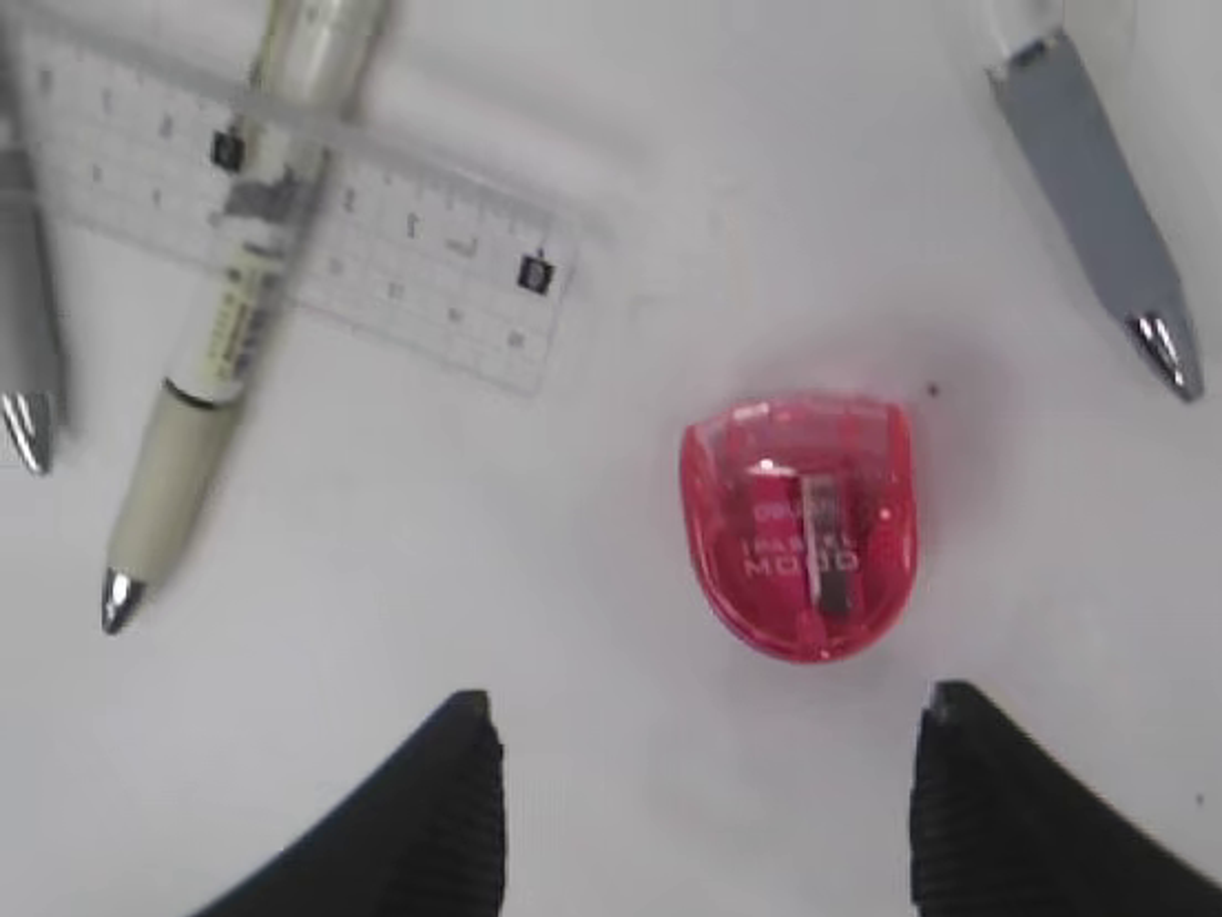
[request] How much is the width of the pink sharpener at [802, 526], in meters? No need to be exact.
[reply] Approx. 0.04 meters
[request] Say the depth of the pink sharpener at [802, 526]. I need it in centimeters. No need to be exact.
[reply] Approx. 17 centimeters
